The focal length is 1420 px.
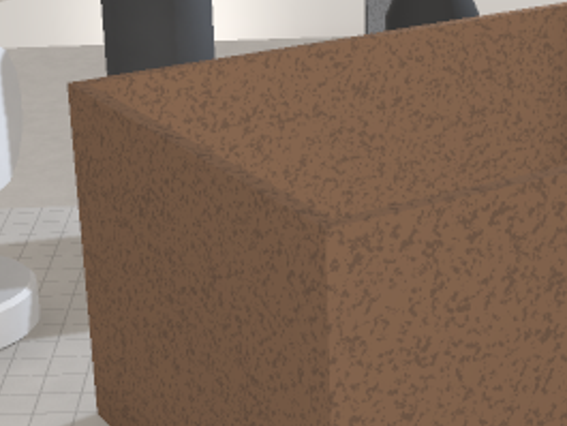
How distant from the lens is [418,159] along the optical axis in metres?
0.980

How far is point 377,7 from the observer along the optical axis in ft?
9.690

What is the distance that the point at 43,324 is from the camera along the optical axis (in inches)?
41.66

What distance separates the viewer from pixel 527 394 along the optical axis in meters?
0.686
